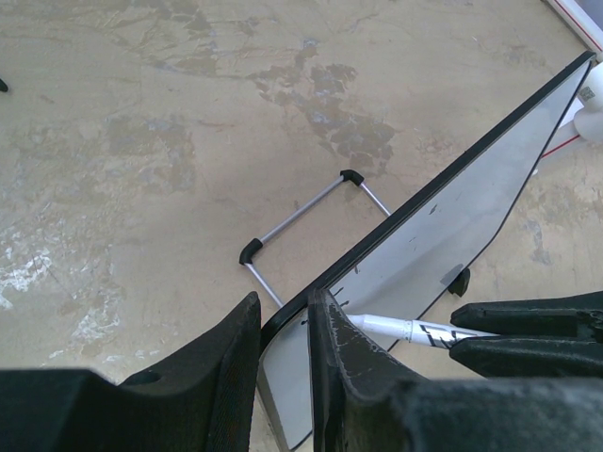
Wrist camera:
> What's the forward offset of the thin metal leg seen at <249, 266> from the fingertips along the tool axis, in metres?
0.13 metres
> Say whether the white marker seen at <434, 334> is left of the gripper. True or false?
False
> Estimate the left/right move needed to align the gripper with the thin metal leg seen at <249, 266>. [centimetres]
Left by 5 centimetres
